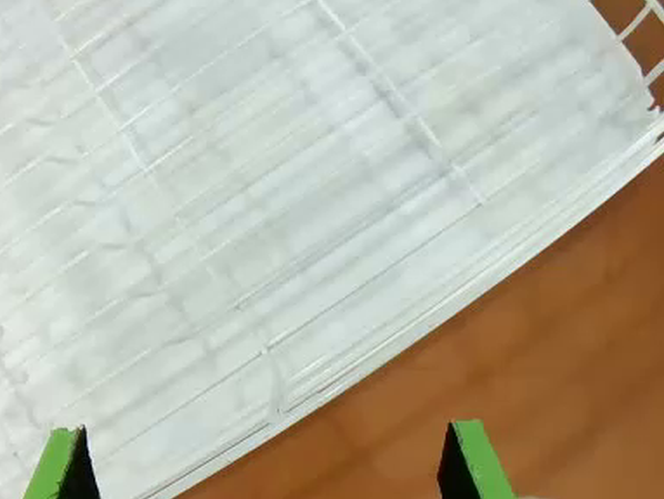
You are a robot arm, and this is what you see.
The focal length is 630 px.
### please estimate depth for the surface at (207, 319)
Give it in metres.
I'd estimate 0.292 metres.

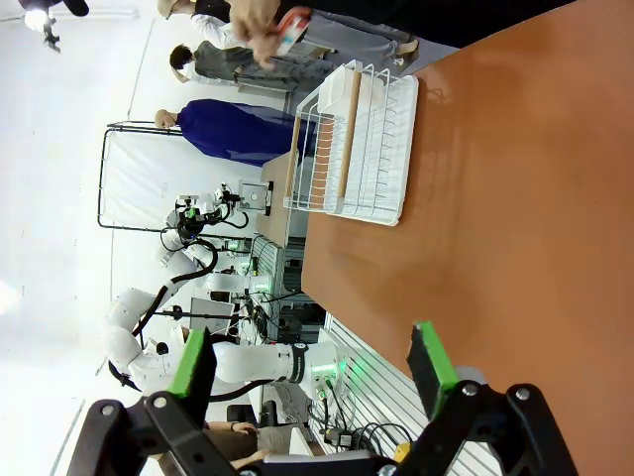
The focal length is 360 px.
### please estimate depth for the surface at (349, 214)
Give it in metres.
I'd estimate 0.977 metres.

